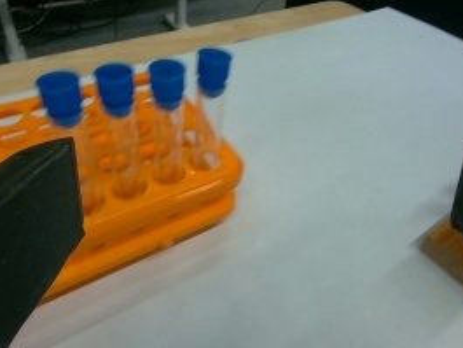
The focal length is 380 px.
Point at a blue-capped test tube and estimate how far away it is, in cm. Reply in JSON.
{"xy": [114, 74], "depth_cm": 15.8}
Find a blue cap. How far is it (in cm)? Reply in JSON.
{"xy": [165, 69], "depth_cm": 16.2}
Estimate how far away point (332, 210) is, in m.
0.259
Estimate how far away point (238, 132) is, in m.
0.317
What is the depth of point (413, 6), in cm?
113.8
